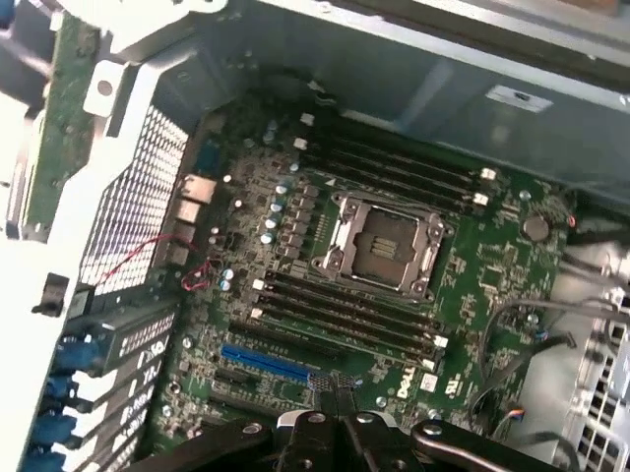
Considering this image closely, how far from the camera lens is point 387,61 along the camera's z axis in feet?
0.697

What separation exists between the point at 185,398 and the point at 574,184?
360 millimetres

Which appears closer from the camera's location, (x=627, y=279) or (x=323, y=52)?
(x=323, y=52)

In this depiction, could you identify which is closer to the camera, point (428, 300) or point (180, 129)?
point (180, 129)

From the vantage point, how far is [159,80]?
18.5 cm

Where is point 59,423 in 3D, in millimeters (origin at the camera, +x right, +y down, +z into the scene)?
(-132, 95, 198)

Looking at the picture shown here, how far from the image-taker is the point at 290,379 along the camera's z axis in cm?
31.6

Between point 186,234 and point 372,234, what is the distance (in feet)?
0.483

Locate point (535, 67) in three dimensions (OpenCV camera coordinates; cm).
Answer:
(9.7, -7.6, 16.9)

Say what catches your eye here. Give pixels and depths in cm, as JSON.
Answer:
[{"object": "ram", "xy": [58, 117], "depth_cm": 26.8}, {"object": "processor socket", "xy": [380, 246], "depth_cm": 31.5}]

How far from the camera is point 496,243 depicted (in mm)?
317

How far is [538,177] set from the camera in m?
0.317

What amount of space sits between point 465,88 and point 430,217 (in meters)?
0.119

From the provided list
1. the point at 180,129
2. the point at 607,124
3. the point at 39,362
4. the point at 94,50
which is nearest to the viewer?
the point at 39,362

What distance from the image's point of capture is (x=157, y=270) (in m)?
0.291

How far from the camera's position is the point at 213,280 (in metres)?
0.318

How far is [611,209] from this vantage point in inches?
12.91

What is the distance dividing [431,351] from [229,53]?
0.258m
